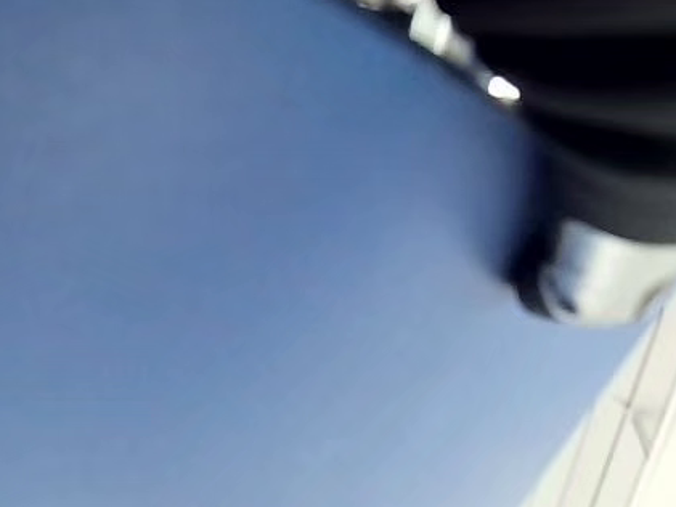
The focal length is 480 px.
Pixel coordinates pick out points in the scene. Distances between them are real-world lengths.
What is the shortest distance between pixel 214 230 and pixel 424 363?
0.04m

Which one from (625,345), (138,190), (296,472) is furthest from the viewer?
(625,345)

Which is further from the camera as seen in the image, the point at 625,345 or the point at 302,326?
the point at 625,345

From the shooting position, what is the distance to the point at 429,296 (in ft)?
0.26

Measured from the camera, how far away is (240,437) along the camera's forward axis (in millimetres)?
72

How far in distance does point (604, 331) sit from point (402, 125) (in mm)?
75

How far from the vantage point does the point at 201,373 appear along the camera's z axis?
65mm

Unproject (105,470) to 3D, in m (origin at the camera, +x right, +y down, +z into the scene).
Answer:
(-0.029, 0.027, 0.065)

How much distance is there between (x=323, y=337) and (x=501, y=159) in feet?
0.12

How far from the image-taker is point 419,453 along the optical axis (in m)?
0.10

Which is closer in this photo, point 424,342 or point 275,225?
point 275,225

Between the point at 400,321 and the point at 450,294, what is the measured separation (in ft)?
0.03

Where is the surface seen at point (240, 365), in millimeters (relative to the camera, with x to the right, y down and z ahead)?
(-13, 15, 67)

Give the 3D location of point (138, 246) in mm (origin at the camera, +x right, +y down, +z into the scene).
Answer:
(-22, -1, 55)

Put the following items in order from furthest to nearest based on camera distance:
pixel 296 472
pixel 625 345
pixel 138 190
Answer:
pixel 625 345 > pixel 296 472 > pixel 138 190

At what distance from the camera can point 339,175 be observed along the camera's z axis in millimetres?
62

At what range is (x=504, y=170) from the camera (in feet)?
0.24

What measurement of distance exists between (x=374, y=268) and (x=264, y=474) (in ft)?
0.12

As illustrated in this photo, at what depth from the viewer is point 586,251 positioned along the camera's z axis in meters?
0.07

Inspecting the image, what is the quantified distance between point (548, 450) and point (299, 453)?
0.08 metres

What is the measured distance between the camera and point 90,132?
4.8 centimetres

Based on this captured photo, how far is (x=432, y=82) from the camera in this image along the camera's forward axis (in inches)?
2.38

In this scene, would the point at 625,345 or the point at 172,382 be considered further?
the point at 625,345
